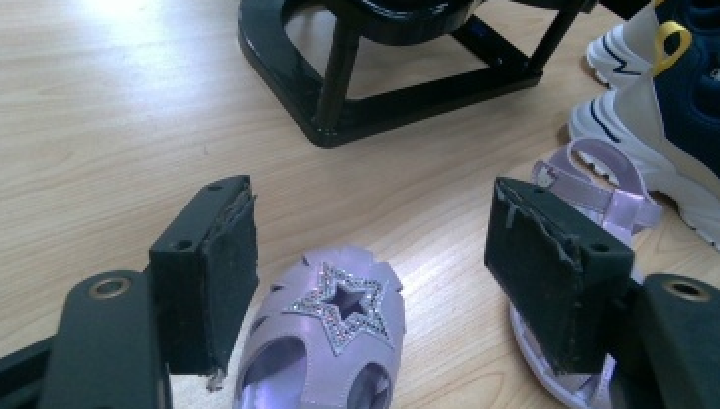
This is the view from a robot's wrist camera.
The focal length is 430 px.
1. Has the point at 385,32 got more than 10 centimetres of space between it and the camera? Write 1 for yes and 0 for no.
1
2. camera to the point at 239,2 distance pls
39.9 centimetres
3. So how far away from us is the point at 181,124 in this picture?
28.7 centimetres
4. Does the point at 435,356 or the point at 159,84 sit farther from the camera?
the point at 159,84
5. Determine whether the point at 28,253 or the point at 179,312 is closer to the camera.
the point at 179,312
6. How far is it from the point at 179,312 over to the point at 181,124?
24.1 centimetres
